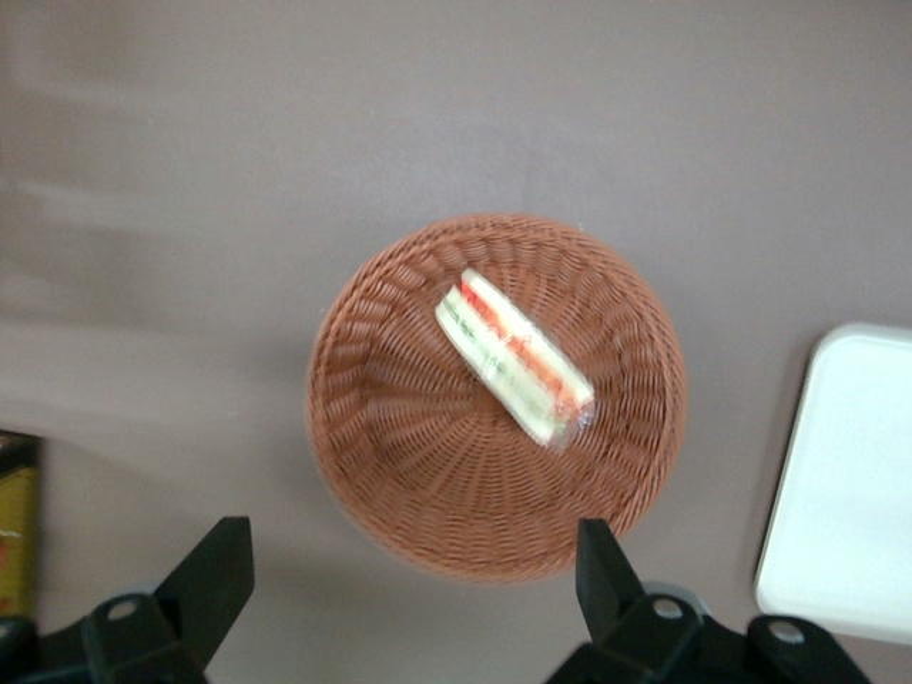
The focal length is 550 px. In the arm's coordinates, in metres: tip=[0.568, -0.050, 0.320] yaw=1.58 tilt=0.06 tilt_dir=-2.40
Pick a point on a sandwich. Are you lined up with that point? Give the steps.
Sandwich: pixel (513, 356)
Going straight down, the gripper lands at: (457, 367)
Error right in the picture ≈ 0.042 m
Error up in the picture ≈ 0.019 m
Picture right, in the arm's axes = (cos(yaw), sin(yaw)) = (cos(1.58), sin(1.58)) = (-0.009, 1.000)
Picture up, in the arm's axes = (-sin(yaw), cos(yaw)) = (-1.000, -0.009)
Move = error right * picture right + error up * picture up = 0.042 * (-0.009, 1.000) + 0.019 * (-1.000, -0.009) = (-0.019, 0.042) m
New position = tip + move = (0.568, -0.050) + (-0.019, 0.042) = (0.549, -0.008) m
Distance to move = sqrt((-0.019)^2 + 0.042^2) = 0.046 m
Lined up (within 0.02 m)? 0.046 >= 0.02, so no
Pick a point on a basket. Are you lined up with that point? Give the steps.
Basket: pixel (385, 456)
Going straight down, the gripper lands at: (457, 367)
Error right in the picture ≈ -0.065 m
Error up in the picture ≈ -0.080 m
Picture right, in the arm's axes = (cos(yaw), sin(yaw)) = (cos(1.58), sin(1.58)) = (-0.009, 1.000)
Picture up, in the arm's axes = (-sin(yaw), cos(yaw)) = (-1.000, -0.009)
Move = error right * picture right + error up * picture up = -0.065 * (-0.009, 1.000) + (-0.080) * (-1.000, -0.009) = (0.081, -0.064) m
New position = tip + move = (0.568, -0.050) + (0.081, -0.064) = (0.649, -0.114) m
Distance to move = sqrt(0.081^2 + (-0.064)^2) = 0.103 m
Lined up (within 0.02 m)? 0.103 >= 0.02, so no
